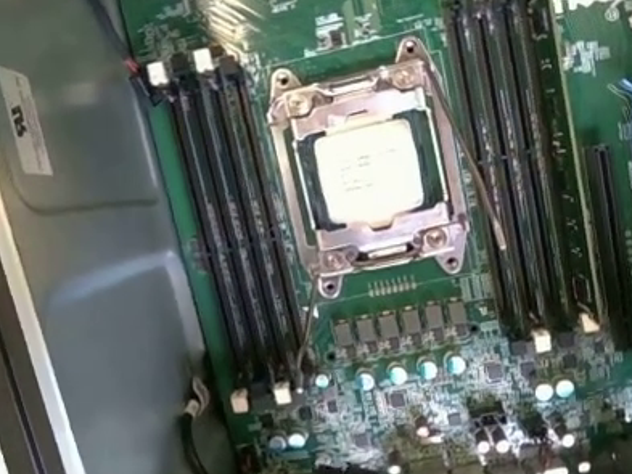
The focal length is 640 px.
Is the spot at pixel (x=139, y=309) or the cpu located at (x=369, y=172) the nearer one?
the spot at pixel (x=139, y=309)
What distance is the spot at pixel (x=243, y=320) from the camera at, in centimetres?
29.3 centimeters
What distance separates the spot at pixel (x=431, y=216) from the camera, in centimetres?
27.8 centimeters
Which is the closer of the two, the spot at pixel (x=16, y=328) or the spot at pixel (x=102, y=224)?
the spot at pixel (x=16, y=328)
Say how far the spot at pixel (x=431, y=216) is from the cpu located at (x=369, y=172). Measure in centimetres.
3.3 centimeters
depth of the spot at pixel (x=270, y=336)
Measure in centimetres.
29.3 centimeters
